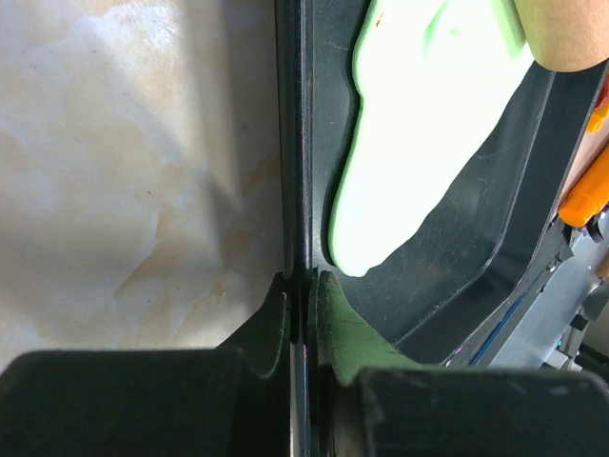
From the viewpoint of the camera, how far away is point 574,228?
0.464m

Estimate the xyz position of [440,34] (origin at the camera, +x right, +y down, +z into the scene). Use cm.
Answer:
(5.0, -7.2, 15.1)

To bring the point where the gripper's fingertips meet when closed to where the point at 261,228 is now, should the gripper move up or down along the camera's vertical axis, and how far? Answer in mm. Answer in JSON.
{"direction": "up", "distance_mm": 19}

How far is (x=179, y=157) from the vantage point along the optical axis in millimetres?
109

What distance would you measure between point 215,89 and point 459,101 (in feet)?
0.389

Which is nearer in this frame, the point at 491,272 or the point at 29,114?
the point at 29,114

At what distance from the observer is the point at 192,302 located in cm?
13.3

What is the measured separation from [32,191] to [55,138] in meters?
0.013

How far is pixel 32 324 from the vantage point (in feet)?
0.332

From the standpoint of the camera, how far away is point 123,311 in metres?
0.117

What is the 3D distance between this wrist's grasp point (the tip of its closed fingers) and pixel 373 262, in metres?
0.051

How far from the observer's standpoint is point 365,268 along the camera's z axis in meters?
0.187

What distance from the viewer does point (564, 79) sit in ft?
0.804

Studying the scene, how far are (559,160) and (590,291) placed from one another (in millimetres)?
703

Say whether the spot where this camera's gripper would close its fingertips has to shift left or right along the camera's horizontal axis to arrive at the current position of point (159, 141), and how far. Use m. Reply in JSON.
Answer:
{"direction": "left", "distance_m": 0.038}

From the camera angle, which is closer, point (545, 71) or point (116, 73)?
point (116, 73)

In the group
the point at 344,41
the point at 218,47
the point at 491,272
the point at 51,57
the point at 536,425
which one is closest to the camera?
the point at 536,425

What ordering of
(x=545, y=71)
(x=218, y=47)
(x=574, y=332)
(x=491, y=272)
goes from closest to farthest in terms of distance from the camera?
(x=218, y=47), (x=545, y=71), (x=491, y=272), (x=574, y=332)

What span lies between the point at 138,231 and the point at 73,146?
2.8cm

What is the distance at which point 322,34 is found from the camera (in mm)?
121

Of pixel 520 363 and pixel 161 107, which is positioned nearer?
pixel 161 107

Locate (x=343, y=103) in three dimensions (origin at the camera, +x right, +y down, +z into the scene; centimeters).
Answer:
(1.3, -4.2, 13.9)

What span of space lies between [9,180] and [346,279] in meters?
0.135

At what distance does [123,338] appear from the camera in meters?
0.121

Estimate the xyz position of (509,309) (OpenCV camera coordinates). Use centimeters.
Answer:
(21.3, 8.4, 42.3)

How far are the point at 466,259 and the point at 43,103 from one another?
26.6 cm

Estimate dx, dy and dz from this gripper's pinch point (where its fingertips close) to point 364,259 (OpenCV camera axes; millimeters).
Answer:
(26, -5, 35)
